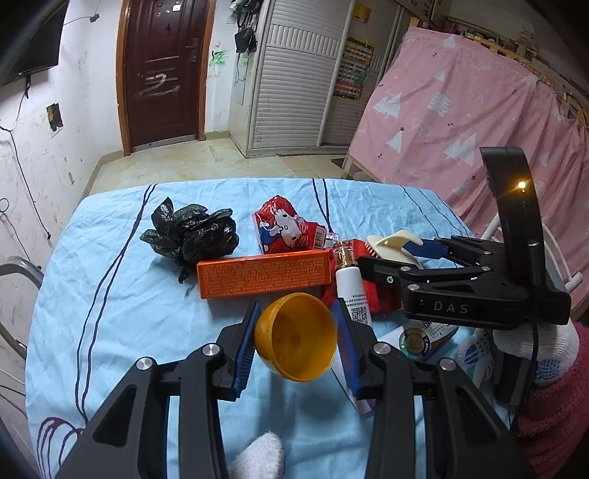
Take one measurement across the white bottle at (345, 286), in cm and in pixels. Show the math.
Real span ≈ 1.9 cm
Endpoints: (336, 289), (362, 282)
Span in pixels = √((362 - 336)² + (289 - 282)²) = 27 px
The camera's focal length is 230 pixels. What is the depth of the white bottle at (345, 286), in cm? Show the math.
Distance = focal length · real span / span in pixels = 230 · 1.9 / 27 = 16.2 cm
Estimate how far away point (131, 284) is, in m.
0.143
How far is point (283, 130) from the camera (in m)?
1.827
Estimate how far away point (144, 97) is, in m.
1.402
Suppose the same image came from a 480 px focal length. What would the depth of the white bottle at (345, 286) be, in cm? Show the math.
Distance = focal length · real span / span in pixels = 480 · 1.9 / 27 = 33.8 cm
